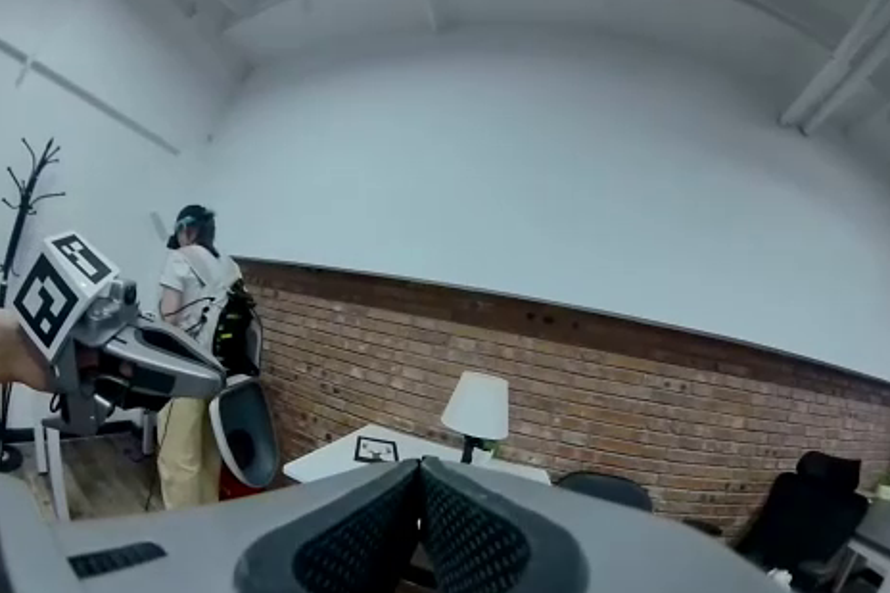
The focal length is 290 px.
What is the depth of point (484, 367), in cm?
120.1
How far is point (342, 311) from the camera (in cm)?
141.3
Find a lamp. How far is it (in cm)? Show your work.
Location: (474, 411)
Opposite edges: (442, 416), (507, 416)
Span in the image = 507 - 442 = 65 px
Actual span ≈ 20.0 cm
Depth = focal length · actual span / span in the image = 290 · 20.0 / 65 = 89.2 cm
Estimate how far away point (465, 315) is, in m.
1.255
